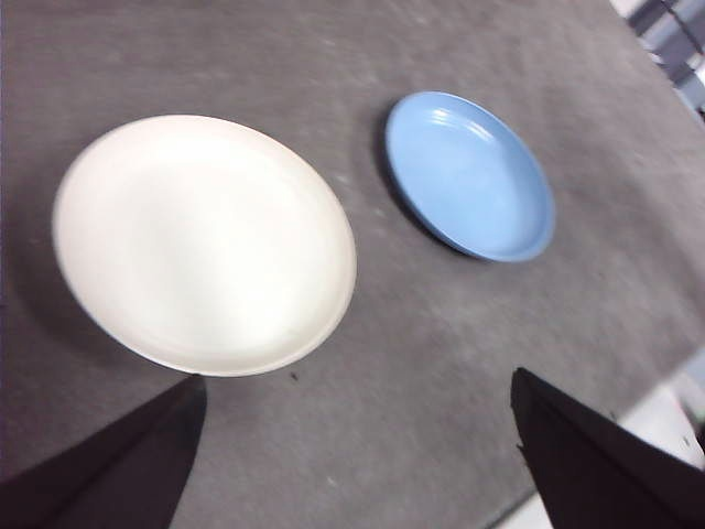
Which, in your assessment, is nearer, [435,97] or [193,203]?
[193,203]

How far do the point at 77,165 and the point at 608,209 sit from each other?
23.16 inches

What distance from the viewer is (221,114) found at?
17.01 inches

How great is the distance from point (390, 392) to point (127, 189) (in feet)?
0.804

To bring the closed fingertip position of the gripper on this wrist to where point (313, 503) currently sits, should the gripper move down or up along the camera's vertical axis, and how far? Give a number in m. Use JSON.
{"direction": "down", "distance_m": 0.125}

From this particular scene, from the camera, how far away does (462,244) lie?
0.463 metres

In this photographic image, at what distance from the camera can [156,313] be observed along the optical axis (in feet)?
1.093

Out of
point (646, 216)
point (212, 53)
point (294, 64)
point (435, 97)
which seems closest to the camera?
point (212, 53)

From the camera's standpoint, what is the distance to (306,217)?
0.417 meters

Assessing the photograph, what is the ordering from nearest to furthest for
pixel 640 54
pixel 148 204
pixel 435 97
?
pixel 148 204 → pixel 435 97 → pixel 640 54

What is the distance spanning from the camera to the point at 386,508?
0.345 m

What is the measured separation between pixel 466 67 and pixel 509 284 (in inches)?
11.92

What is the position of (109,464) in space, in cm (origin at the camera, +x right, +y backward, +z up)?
(-4.2, -8.3, -3.3)

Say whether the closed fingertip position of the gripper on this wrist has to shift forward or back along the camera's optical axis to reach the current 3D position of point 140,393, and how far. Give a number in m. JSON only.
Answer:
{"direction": "forward", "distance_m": 0.188}

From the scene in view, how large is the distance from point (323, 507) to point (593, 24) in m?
0.907

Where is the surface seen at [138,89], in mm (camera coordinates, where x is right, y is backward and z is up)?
(-179, -405, 141)

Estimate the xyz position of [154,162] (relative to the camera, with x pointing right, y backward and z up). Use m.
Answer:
(-0.153, -0.374, 0.076)

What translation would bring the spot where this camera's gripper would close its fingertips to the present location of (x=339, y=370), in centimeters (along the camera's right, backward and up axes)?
(-1.7, -25.3, -5.0)

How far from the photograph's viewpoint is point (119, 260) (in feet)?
1.105

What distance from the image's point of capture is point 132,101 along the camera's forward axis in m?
0.398

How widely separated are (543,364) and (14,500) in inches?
18.16

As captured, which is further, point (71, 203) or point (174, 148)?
point (174, 148)

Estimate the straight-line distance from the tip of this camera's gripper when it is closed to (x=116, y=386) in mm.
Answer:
241

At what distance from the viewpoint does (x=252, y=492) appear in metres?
0.313

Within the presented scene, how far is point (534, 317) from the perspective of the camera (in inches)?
19.43

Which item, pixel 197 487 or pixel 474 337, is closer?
pixel 197 487

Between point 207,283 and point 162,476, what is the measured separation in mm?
268
